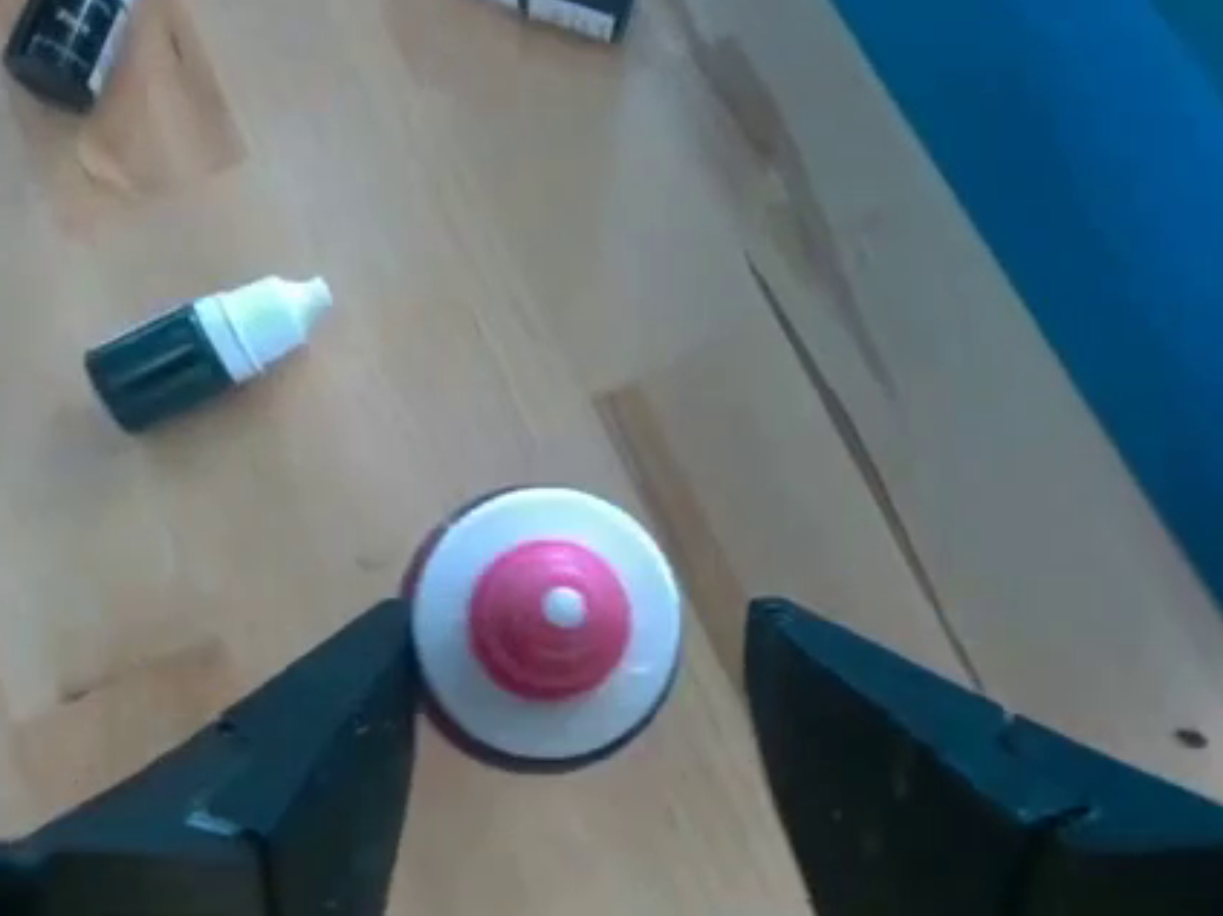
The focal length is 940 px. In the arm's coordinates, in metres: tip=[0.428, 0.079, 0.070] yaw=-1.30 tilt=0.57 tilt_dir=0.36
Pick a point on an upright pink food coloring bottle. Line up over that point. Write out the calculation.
Upright pink food coloring bottle: pixel (542, 622)
Where the gripper would land: (607, 653)
Gap right in the image ≈ -0.006 m
Gap up in the image ≈ 0.003 m
Image right, in the arm's axes = (cos(yaw), sin(yaw)) = (cos(-1.30), sin(-1.30)) = (0.267, -0.964)
Image up, in the arm's axes = (-sin(yaw), cos(yaw)) = (0.964, 0.267)
Move = gap right * image right + gap up * image up = -0.006 * (0.267, -0.964) + 0.003 * (0.964, 0.267) = (0.001, 0.007) m
New position = tip + move = (0.428, 0.079) + (0.001, 0.007) = (0.429, 0.086) m
Distance to move = sqrt(0.001^2 + 0.007^2) = 0.007 m
Already lined up (within 0.02 m)? 0.007 < 0.02, so yes
